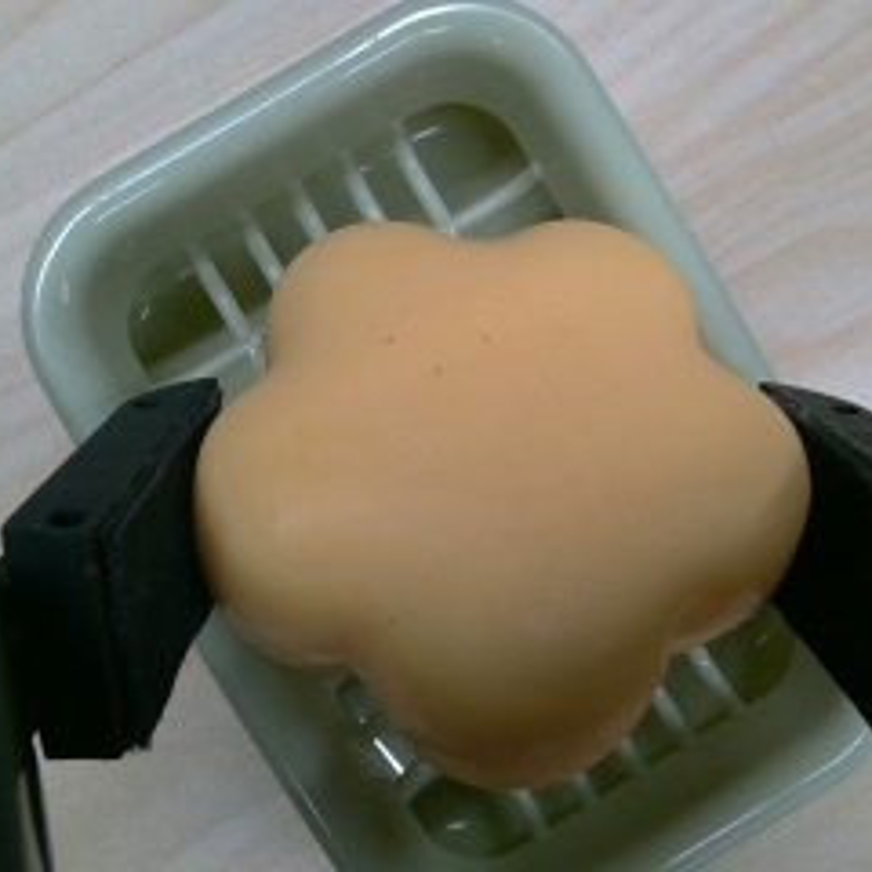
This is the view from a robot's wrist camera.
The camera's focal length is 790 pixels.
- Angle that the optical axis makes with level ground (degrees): 88
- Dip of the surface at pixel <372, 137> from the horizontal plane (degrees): 63
